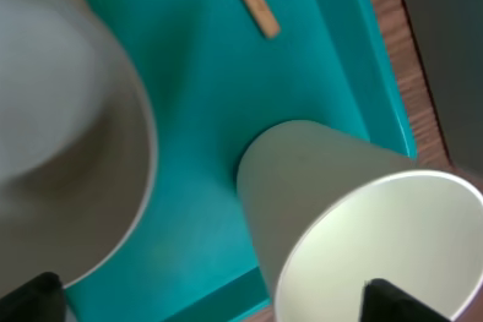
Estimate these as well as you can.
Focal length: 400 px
delta to the teal tray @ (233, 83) (gripper frame) = right: 9 millimeters, up: 22 millimeters, forward: 105 millimeters
